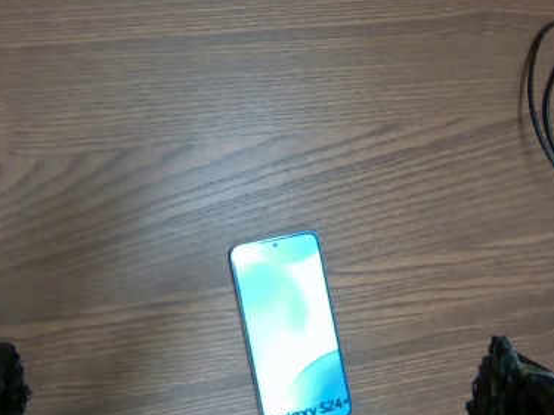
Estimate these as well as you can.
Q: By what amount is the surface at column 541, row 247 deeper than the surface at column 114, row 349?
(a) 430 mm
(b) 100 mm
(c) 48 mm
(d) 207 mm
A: b
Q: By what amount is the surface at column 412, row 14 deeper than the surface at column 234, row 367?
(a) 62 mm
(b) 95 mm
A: a
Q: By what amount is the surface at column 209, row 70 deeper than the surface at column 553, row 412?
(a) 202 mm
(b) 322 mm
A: b
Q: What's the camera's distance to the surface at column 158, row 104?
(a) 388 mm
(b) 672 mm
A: a
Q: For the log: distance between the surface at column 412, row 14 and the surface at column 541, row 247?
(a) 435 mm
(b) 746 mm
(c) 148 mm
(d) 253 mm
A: d
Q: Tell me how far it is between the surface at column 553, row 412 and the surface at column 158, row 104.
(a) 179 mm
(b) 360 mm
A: b
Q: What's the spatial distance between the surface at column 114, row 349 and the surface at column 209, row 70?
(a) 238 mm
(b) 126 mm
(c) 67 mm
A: a
